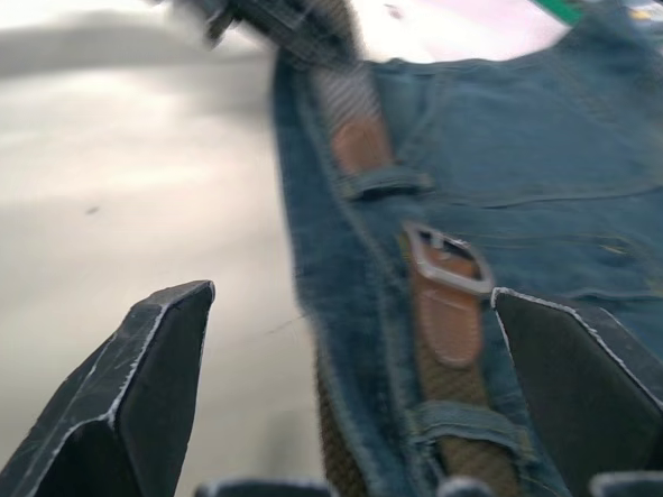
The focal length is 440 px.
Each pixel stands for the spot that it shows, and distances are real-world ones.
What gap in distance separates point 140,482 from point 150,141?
8.70 inches

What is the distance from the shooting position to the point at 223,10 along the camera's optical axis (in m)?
0.23

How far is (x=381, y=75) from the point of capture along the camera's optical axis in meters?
0.32

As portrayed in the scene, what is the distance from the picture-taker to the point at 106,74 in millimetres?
276

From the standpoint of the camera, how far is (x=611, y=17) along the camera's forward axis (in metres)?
0.38

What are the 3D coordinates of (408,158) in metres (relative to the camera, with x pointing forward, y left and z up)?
(0.267, -0.047, 0.054)

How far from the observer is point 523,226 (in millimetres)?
251

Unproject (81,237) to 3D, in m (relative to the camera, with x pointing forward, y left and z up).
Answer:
(0.201, 0.116, 0.005)

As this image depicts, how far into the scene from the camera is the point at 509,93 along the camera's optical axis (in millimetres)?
341

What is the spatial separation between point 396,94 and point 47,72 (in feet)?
0.74

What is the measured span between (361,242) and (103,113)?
171 millimetres

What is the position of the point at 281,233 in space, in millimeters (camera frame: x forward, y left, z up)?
(226, 26, 7)

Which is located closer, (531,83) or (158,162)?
(158,162)

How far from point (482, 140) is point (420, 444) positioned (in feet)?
0.70

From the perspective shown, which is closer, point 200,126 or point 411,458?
point 411,458

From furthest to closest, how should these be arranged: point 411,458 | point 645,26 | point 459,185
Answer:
point 645,26 → point 459,185 → point 411,458

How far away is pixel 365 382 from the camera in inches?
6.72

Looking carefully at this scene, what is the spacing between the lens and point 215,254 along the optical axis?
210mm

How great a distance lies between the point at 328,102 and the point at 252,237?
0.10 m

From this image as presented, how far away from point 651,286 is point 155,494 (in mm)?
257

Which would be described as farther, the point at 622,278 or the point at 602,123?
the point at 602,123

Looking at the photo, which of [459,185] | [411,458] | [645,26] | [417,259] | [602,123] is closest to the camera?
[411,458]

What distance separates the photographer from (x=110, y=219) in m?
0.21
